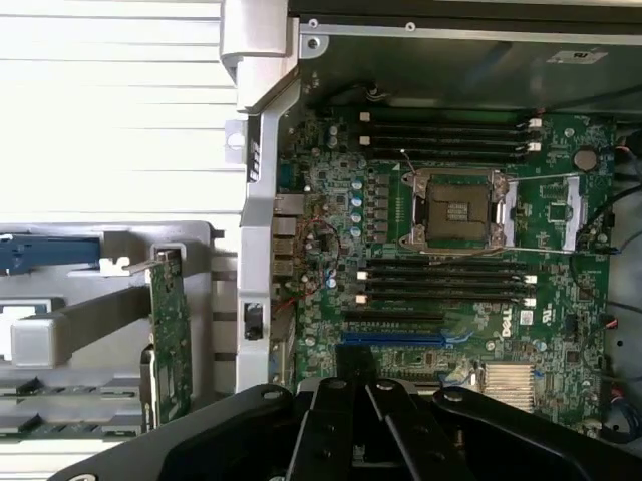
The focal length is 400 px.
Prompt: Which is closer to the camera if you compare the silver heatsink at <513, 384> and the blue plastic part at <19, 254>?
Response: The blue plastic part

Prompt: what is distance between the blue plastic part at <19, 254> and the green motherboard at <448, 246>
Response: 32.6 cm

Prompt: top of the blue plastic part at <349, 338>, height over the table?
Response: 2.0 cm

